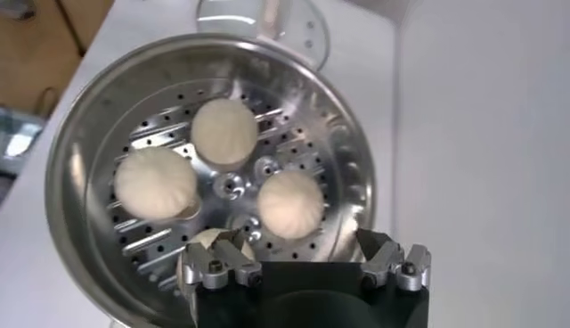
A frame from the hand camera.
| breadth of the cream-white round baozi at [289, 197] | 7cm |
